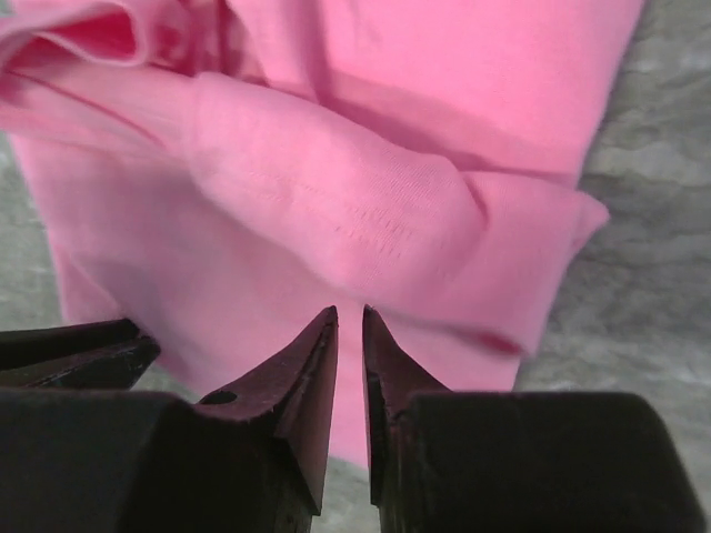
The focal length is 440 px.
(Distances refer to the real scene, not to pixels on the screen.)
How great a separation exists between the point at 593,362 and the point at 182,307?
0.583 feet

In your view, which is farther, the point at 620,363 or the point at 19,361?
the point at 19,361

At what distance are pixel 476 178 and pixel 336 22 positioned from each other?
0.064 metres

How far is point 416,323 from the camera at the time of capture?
16.8 cm

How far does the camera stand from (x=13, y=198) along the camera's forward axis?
0.787 feet

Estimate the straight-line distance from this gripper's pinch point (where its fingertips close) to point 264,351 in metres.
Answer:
0.069

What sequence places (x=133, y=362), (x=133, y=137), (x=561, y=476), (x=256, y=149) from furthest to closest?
(x=133, y=362) > (x=133, y=137) > (x=256, y=149) > (x=561, y=476)

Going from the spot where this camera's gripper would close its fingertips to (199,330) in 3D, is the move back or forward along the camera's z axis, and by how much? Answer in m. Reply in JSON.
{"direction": "forward", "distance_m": 0.060}

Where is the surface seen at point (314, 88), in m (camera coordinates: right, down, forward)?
(-0.016, -0.057, 0.141)

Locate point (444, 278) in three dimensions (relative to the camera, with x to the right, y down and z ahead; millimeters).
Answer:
(24, 4, 130)

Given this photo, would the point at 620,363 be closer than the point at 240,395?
No

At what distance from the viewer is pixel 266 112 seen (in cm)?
13.5

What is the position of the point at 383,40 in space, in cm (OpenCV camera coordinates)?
(0.6, -6.8, 13.2)

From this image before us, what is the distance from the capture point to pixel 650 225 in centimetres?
13.3

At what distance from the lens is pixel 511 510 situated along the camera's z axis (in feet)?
0.094

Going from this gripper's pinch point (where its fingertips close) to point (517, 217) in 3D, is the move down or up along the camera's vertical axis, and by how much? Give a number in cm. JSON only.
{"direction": "up", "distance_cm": 3.2}

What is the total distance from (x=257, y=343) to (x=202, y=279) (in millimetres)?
38

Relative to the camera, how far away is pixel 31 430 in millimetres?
32

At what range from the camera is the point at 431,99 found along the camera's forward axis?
13.5 cm

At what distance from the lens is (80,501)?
0.029 m

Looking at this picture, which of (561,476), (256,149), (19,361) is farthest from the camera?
(19,361)

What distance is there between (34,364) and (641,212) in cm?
23.5

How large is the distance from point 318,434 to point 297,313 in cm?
9.0

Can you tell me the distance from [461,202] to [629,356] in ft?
0.289

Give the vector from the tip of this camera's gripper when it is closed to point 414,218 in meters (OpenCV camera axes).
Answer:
(0.020, -0.032, -0.024)

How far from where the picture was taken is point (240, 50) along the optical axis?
0.150 metres

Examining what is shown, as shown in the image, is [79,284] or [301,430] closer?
[301,430]
